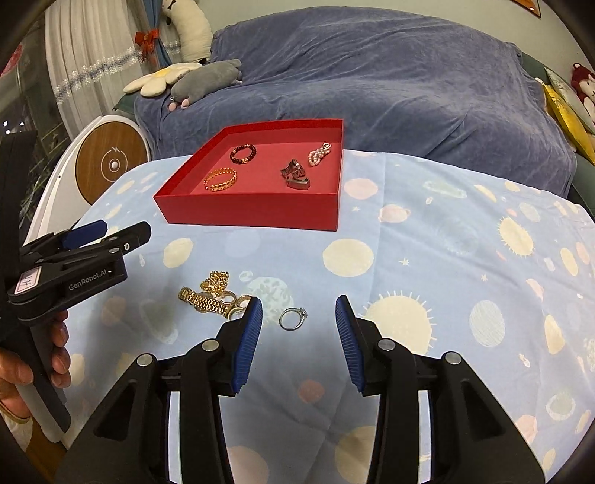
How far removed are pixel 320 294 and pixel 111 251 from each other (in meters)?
0.167

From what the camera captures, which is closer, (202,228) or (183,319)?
(183,319)

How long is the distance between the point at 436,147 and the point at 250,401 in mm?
848

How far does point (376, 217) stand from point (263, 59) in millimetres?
1357

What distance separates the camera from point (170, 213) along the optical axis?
278 millimetres

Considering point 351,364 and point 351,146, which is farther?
point 351,146

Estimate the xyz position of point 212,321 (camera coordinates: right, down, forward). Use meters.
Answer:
(-0.079, 0.072, 0.191)

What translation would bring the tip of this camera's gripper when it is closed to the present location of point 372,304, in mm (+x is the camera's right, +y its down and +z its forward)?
(63, 18, 56)

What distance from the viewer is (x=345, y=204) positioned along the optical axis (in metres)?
0.277

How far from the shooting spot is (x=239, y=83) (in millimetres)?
1070

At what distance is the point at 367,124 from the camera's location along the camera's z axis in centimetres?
68.9

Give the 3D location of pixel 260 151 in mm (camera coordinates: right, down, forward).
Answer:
(-70, -170, 406)

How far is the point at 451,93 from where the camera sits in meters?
0.666

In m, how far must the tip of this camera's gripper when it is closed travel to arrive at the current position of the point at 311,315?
0.063

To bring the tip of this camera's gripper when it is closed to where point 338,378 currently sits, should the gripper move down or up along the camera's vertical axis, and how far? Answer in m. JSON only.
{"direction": "down", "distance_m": 0.065}

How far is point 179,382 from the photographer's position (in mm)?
63

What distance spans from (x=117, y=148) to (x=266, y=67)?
0.921 metres

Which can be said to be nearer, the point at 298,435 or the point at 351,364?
the point at 351,364

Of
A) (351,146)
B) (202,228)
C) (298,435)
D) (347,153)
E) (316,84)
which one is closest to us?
(298,435)

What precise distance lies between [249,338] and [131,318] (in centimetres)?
20.0

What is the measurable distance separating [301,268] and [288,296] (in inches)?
1.25

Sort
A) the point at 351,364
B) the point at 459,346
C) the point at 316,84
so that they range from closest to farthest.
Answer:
the point at 351,364, the point at 459,346, the point at 316,84

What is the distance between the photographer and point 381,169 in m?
0.320

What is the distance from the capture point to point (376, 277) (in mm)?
203

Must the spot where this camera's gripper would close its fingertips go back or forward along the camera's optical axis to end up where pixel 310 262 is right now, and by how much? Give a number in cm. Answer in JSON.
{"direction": "forward", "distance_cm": 9.5}

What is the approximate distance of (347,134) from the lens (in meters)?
0.730

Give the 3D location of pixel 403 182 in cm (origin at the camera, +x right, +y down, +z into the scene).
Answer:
(14.7, -8.2, 28.8)
